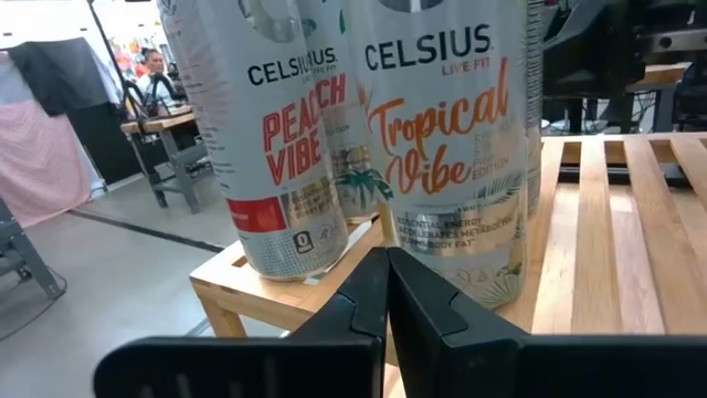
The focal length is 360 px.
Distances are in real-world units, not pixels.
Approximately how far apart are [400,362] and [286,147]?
9.9 centimetres

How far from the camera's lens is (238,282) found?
0.622 ft

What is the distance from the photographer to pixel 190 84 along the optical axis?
0.144 metres

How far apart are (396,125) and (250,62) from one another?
0.066m

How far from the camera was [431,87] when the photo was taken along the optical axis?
0.329ft

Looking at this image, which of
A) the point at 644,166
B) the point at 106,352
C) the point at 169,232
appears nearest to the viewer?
the point at 644,166

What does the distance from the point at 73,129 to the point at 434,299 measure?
4.847 m

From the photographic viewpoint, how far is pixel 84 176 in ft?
12.740

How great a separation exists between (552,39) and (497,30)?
0.168 metres

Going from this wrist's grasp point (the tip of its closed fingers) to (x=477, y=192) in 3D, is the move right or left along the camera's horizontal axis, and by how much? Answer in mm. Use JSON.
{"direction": "right", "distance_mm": 28}

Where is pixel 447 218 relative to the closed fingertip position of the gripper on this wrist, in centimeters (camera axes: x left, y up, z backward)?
(-2.0, 1.4, -0.8)

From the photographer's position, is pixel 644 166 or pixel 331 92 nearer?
pixel 331 92

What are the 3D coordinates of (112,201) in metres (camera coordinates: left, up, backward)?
(2.730, 0.005, -3.975)

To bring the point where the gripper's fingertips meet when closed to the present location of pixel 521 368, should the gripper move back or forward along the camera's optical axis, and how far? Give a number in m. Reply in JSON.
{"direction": "back", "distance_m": 0.073}

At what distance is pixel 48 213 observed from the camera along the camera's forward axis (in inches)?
141.82

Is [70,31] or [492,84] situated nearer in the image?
[492,84]

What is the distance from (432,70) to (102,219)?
13.852 feet

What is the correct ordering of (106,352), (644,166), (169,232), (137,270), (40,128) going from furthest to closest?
(40,128) → (169,232) → (137,270) → (106,352) → (644,166)

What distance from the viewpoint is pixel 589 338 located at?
0.116 ft

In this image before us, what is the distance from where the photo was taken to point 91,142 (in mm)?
3868

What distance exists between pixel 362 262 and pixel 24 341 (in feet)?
8.555

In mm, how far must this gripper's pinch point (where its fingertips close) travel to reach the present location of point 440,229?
23

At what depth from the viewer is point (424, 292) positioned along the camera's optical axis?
75mm

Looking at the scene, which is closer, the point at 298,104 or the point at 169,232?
the point at 298,104

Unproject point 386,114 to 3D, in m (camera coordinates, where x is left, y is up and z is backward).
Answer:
(-0.009, 0.027, -0.110)

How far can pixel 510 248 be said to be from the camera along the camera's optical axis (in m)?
0.127

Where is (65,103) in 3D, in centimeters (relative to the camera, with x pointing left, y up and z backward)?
(296.5, 100.9, -361.8)
